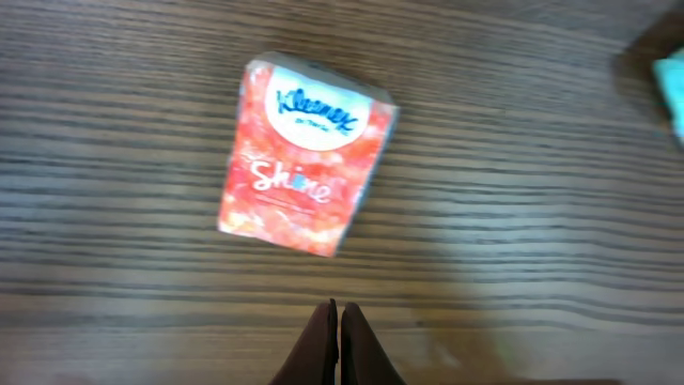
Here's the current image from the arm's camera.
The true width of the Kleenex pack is 5.4 cm.
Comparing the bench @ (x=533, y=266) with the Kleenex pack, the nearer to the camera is the Kleenex pack.
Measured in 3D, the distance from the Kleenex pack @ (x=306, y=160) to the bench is 15.9 cm.
